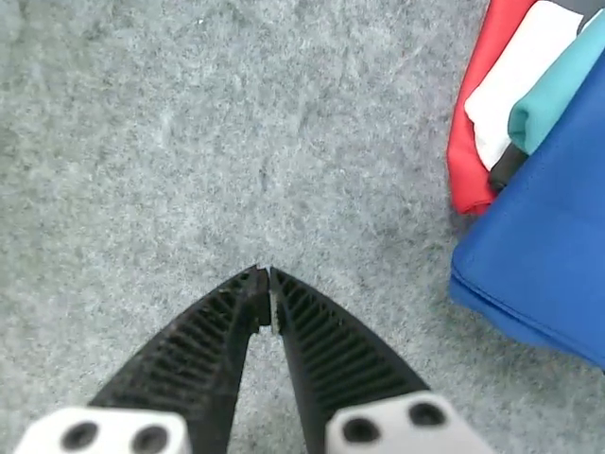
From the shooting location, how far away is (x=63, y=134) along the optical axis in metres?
0.187

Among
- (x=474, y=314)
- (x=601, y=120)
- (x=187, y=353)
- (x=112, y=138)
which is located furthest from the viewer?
(x=474, y=314)

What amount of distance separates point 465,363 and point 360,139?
0.128m

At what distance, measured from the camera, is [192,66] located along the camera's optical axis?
191 mm

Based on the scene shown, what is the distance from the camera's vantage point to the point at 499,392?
0.228 meters

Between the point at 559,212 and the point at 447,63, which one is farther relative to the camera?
the point at 447,63

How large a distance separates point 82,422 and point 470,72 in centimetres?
20.3

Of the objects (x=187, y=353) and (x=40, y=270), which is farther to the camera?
(x=40, y=270)

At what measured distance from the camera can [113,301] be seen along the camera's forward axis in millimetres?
197

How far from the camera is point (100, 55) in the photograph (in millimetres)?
186

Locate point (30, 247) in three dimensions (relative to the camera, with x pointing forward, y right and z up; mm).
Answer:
(190, -117, -12)

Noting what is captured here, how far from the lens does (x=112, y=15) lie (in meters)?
0.184

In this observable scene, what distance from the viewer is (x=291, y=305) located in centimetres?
11.6

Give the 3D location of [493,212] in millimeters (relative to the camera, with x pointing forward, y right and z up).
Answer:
(149, 68, 3)

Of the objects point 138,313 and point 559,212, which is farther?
point 138,313

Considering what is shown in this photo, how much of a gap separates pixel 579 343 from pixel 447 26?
0.485ft

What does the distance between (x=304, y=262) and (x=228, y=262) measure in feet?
0.119

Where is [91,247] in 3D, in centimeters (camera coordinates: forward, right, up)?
(19.3, -9.2, -1.2)

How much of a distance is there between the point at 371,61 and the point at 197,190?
0.101 meters

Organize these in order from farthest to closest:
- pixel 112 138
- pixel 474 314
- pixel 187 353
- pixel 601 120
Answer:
pixel 474 314, pixel 112 138, pixel 601 120, pixel 187 353

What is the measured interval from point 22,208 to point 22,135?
0.103 feet

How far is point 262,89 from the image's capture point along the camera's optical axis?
19.6 centimetres

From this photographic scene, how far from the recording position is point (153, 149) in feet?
0.631
